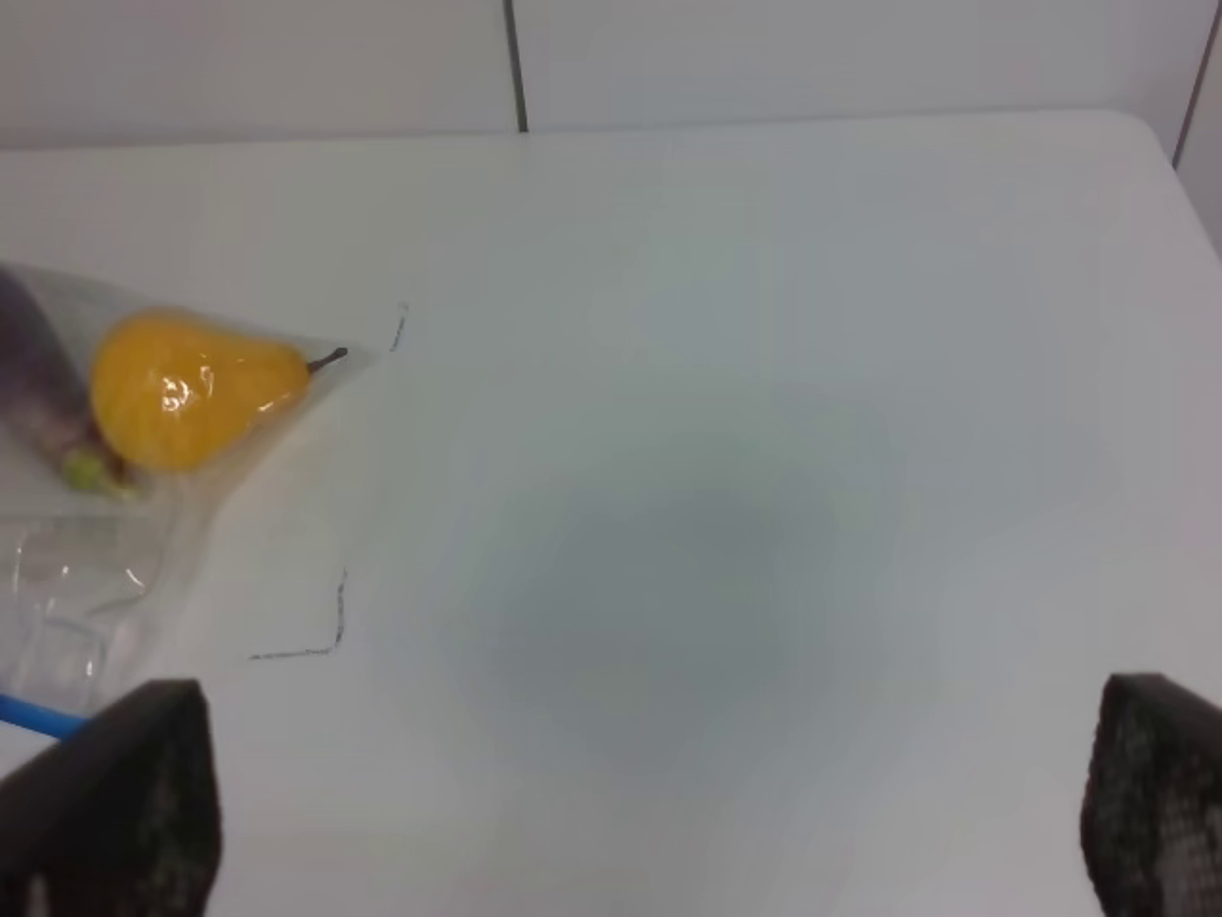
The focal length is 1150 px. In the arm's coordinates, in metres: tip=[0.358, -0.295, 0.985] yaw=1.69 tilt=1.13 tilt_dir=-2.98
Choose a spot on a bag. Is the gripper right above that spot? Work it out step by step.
Bag: pixel (142, 405)
Spot straight below the gripper: below the image
Offset right in the image ≈ -0.227 m
Offset up in the image ≈ 0.302 m
Image right, in the arm's axes = (cos(yaw), sin(yaw)) = (cos(1.69), sin(1.69)) = (-0.119, 0.993)
Image up, in the arm's axes = (-sin(yaw), cos(yaw)) = (-0.993, -0.119)
Move = offset right × image right + offset up × image up = -0.227 × (-0.119, 0.993) + 0.302 × (-0.993, -0.119) = (-0.273, -0.261) m
Target = tip + move = (0.358, -0.295) + (-0.273, -0.261) = (0.085, -0.556) m
Length of the move = √((-0.273)² + (-0.261)²) = 0.378 m
Lined up (within 0.02 m)? 0.378 ≥ 0.02, so no
